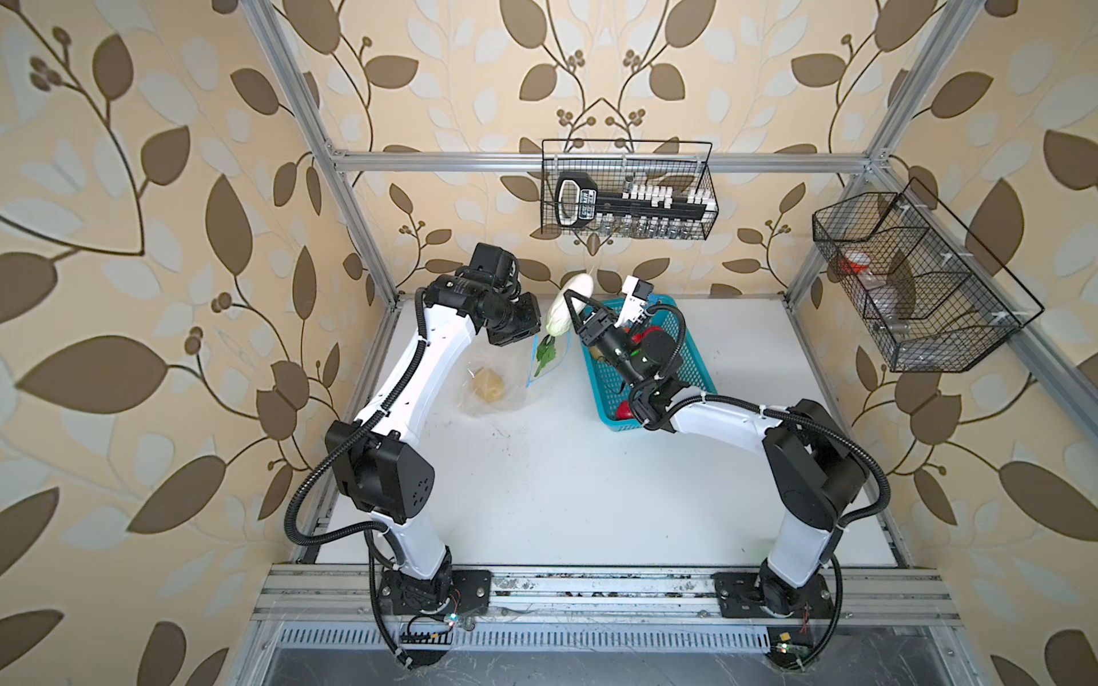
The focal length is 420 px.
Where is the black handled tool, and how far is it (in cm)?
(578, 203), 85.3 cm
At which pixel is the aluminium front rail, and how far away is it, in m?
(287, 593), 0.766 m
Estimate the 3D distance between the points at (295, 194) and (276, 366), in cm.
34.7
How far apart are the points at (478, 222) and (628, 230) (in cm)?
39.8
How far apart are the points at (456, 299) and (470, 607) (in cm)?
54.6
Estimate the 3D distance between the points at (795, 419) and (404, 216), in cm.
96.6
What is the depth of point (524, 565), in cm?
78.4
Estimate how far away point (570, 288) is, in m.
0.736
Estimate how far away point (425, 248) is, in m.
1.131
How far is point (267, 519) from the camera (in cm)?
76.8
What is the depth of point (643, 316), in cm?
71.5
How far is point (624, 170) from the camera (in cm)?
93.2
